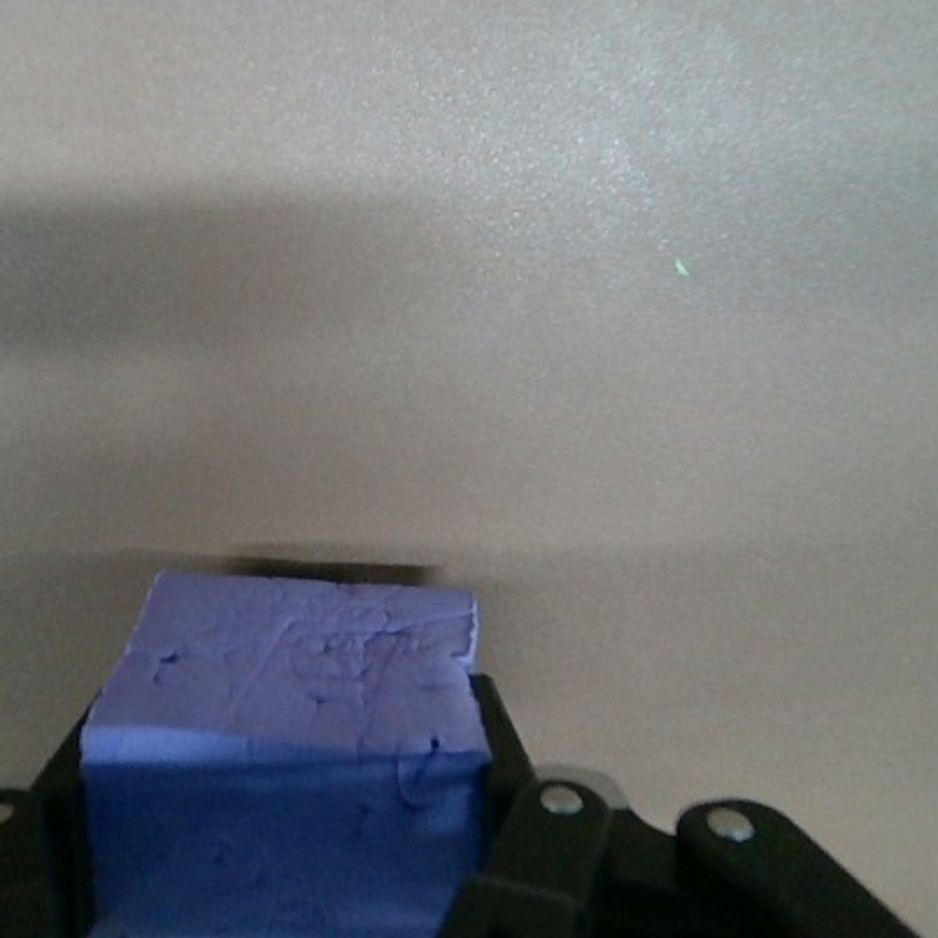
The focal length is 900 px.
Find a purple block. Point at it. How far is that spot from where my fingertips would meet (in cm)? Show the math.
Where the fingertips would meet: at (299, 711), depth ≈ 16.4 cm
Purple block: at (285, 745), depth ≈ 11.9 cm
Forward = object depth - fingertip depth = 11.9 - 16.4 = -4.5 cm
Right of the fingertips ≈ 0.1 cm
Down from the fingertips ≈ -1.2 cm
Total distance = √(forward² + right² + down²) = √((-4.5)² + 0.1² + (-1.2)²) = 4.7 cm
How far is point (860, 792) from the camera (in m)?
0.203
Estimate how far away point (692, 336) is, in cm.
18.1
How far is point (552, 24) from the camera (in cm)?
16.9
